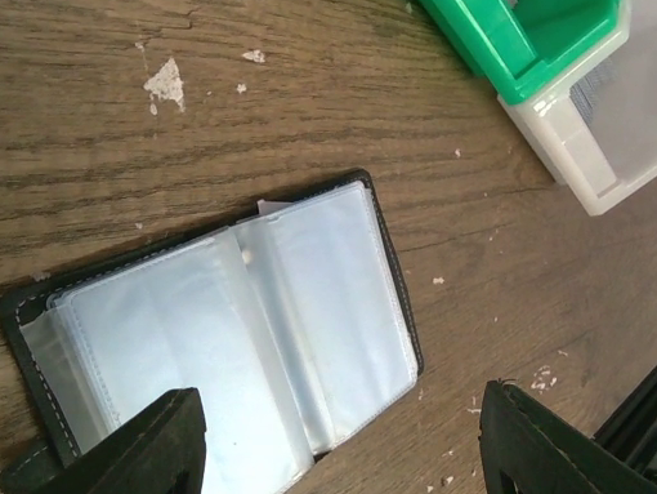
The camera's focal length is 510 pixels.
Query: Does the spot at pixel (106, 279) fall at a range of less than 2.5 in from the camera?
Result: No
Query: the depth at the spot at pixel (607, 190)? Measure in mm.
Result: Close to 340 mm.
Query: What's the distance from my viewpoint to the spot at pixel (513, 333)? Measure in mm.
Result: Roughly 321 mm.
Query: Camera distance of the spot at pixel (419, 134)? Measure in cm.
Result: Approximately 27.2 cm.
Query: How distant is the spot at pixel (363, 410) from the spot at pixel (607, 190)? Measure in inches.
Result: Around 9.6 in, point to point.
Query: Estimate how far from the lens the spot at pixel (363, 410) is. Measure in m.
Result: It's about 0.212 m away.
